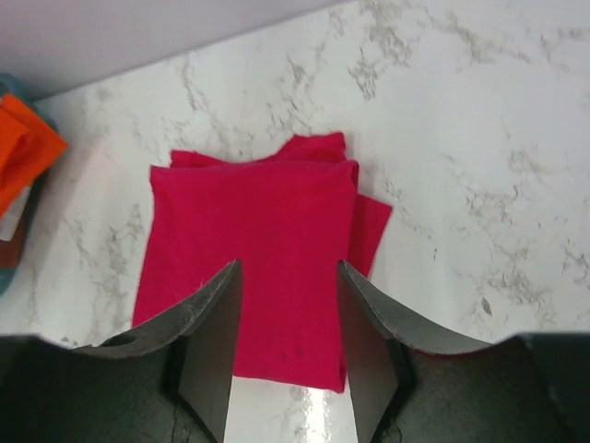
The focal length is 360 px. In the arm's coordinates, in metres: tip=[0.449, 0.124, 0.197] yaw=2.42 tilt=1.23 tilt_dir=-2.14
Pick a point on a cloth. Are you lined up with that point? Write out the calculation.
Cloth: at (281, 212)
Where the gripper would land if lowered vertically: (376, 310)
Error right in the image ≈ -0.074 m
Error up in the image ≈ 0.090 m
Image right, in the arm's axes = (cos(yaw), sin(yaw)) = (cos(2.42), sin(2.42)) = (-0.751, 0.661)
Image up, in the arm's axes = (-sin(yaw), cos(yaw)) = (-0.661, -0.751)
Move = error right × image right + error up × image up = -0.074 × (-0.751, 0.661) + 0.090 × (-0.661, -0.751) = (-0.004, -0.117) m
Goal = tip + move = (0.449, 0.124) + (-0.004, -0.117) = (0.445, 0.007) m
Length of the move = √((-0.004)² + (-0.117)²) = 0.117 m
Lined up (within 0.02 m)? 0.117 ≥ 0.02, so no
